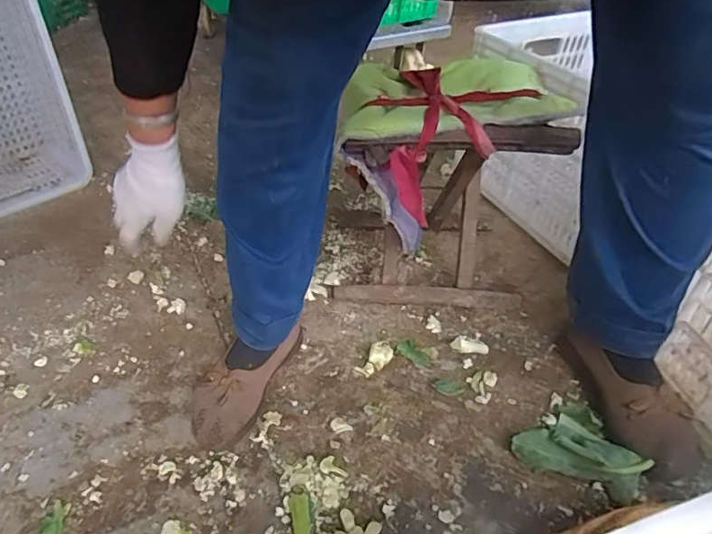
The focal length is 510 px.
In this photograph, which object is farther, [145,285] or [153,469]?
[145,285]

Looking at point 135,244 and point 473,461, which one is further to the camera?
point 473,461

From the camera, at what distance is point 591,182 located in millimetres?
640

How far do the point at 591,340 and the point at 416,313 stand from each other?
237mm

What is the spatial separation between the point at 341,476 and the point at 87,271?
1.952ft

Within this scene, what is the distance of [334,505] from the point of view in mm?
562

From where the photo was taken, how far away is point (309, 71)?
47.9 centimetres

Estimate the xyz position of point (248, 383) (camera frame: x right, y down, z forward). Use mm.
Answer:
(-141, 150, 636)

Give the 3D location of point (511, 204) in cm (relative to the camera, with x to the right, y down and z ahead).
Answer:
(27.3, -11.1, 101.1)

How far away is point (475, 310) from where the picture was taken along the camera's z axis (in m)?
0.832

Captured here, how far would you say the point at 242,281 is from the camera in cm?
61.3

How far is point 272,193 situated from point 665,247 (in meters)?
0.425

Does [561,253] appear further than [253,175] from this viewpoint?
Yes

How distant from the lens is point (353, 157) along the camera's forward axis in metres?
0.686

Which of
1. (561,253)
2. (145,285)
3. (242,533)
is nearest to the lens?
(242,533)

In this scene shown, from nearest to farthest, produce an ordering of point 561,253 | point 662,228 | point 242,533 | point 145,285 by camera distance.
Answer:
point 242,533
point 662,228
point 145,285
point 561,253

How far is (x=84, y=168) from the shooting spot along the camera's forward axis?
42.83 inches

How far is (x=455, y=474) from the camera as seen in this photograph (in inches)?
24.26

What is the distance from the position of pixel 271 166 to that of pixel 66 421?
44.3 cm

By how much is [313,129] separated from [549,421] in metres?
0.468

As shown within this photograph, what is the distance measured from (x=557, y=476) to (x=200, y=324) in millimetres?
523

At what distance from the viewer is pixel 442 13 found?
53.08 inches

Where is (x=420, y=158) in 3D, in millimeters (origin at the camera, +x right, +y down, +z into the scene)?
(74, -136, 684)
